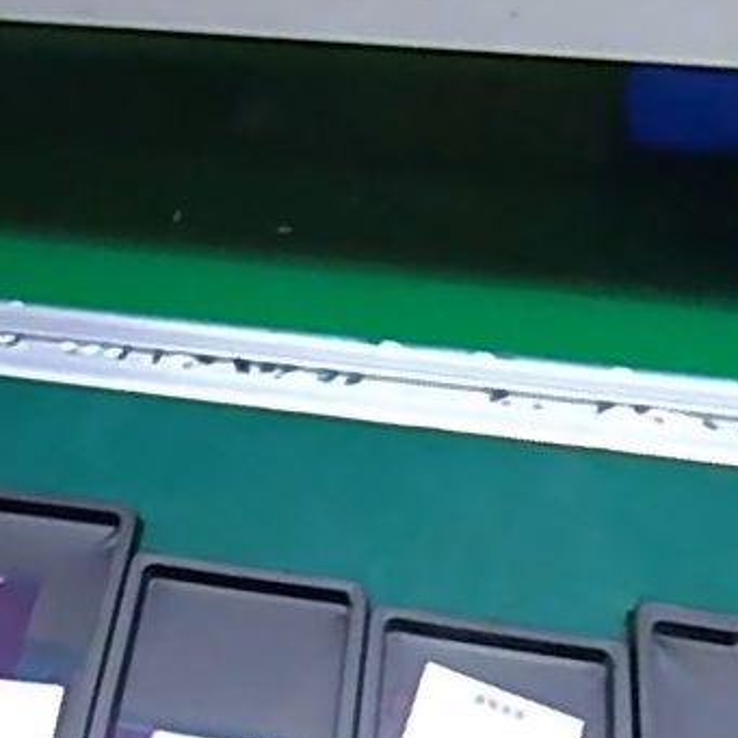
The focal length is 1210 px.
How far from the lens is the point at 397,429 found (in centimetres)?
54.5

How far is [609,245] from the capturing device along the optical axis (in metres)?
0.646

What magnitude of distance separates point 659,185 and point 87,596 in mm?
351

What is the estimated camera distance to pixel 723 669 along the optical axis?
18.60 inches

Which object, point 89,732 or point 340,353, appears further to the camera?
point 340,353

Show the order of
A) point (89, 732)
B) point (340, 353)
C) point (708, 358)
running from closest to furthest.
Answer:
point (89, 732) → point (340, 353) → point (708, 358)

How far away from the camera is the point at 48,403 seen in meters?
0.539

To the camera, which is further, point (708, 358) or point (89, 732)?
point (708, 358)

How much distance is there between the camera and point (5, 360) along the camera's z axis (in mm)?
556

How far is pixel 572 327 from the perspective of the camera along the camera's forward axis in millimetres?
660

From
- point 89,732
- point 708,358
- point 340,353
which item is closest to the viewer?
point 89,732

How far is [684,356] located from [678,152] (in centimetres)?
10.6

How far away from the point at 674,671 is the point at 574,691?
36 millimetres

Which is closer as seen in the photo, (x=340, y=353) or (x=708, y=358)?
(x=340, y=353)

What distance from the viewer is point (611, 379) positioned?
557mm

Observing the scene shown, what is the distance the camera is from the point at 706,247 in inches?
25.30

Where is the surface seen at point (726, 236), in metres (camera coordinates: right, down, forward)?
(0.179, -0.069, 0.639)

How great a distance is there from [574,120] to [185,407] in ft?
0.813

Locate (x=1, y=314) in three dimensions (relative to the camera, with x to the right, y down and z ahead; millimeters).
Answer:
(-178, -26, 574)

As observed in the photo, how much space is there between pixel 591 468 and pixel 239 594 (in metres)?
0.159

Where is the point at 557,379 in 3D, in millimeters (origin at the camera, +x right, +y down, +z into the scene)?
(82, 3, 558)

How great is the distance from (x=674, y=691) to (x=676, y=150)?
27.9 centimetres

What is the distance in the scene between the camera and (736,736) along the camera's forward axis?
0.461 m
